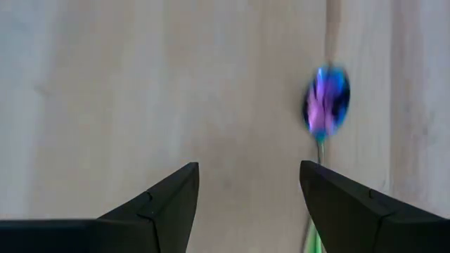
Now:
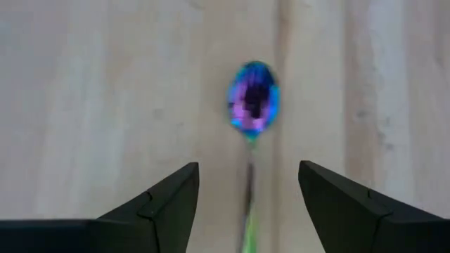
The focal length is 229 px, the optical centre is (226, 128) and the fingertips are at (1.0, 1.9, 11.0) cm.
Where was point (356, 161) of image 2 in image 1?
[401, 154]
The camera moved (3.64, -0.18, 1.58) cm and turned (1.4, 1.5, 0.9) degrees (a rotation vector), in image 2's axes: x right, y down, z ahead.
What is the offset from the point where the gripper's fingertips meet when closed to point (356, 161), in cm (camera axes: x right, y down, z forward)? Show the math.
Match in image 1: (401, 154)
Lens distortion: small
Corrected for the turn = (401, 154) rotated by (-1.4, -1.5, -0.9) degrees = (393, 156)
Parallax in x = 393 - 356 = 37 px
Pixels from centre = 393 - 226 = 167 px
Depth = (focal length × move right - pixels from centre × move ahead) / parallax = (229 × 3.64 - 167 × 1.58) / 37 = (833.56 - 263.86) / 37 = 569.7 / 37 = 15.4 cm
Right of the camera = (x - centre x) × depth / focal length = (356 - 226) × 15.4 / 229 = 8.7 cm
Down from the camera = (y - centre y) × depth / focal length = (161 - 128) × 15.4 / 229 = 2.2 cm
From the fingertips = (right, down, depth) - fingertips = (8.7, 2.2, 15.4) - (1.0, 1.9, 11.0) = (7.7, 0.3, 4.4) cm
Between the fingers? no
